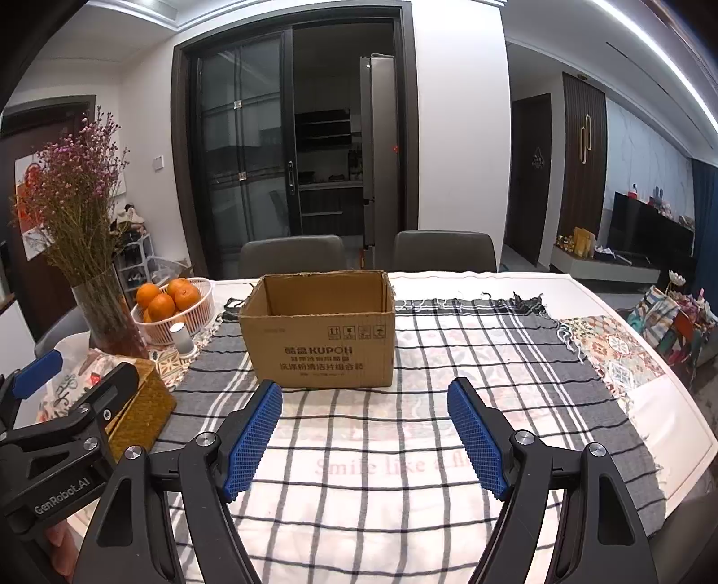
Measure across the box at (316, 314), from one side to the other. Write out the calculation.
Actual span: about 20.4 cm
Edge pixels: (315, 273), (319, 387)
Span in pixels = sqrt((319 - 315)^2 + (387 - 273)^2) = 114 px
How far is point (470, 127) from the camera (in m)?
1.263
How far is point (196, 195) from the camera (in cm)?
154.4
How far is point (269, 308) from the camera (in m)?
0.520
